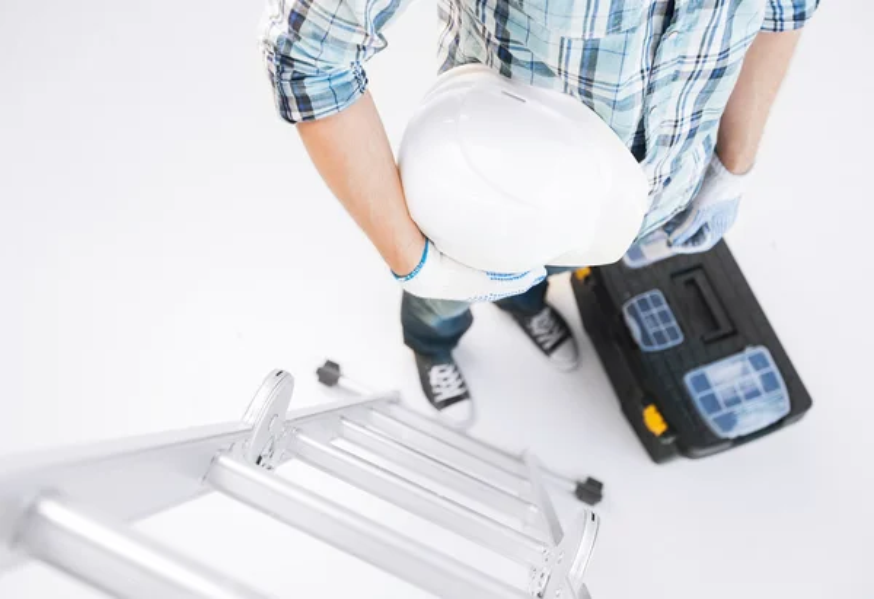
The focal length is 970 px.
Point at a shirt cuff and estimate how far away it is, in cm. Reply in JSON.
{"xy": [316, 92], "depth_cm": 103.3}
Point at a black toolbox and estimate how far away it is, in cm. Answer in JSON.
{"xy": [691, 353], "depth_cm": 174.2}
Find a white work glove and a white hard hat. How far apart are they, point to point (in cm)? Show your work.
White work glove: pixel (463, 280), depth ≈ 129.9 cm
White hard hat: pixel (517, 175), depth ≈ 115.2 cm
Gap in the image plane ≈ 13.6 cm
Depth gap = 129.9 - 115.2 = 14.7 cm
Straight-line distance = √(gap in the image plane² + depth gap²) = √(13.6² + 14.7²) = 20.0 cm
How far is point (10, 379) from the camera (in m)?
1.855
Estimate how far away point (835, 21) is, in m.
2.272
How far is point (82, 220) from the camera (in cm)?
203.2
